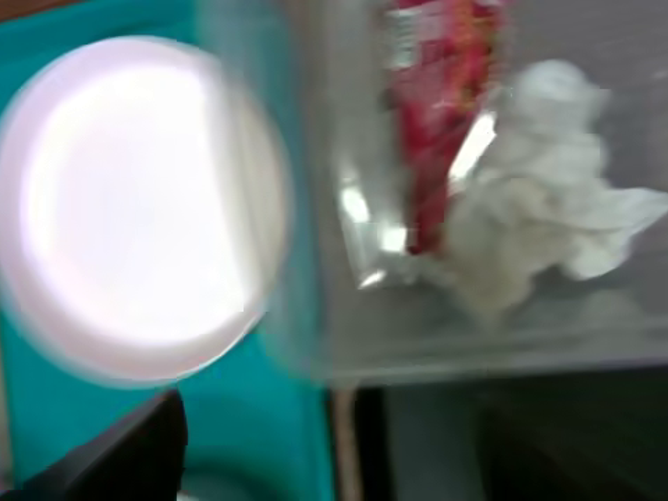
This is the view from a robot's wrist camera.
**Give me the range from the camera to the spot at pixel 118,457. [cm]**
6.7 centimeters

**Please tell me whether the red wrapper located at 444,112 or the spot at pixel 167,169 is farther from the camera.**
the spot at pixel 167,169

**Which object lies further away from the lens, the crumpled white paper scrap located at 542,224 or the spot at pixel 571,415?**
the spot at pixel 571,415

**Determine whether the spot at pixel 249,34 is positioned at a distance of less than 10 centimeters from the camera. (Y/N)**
N

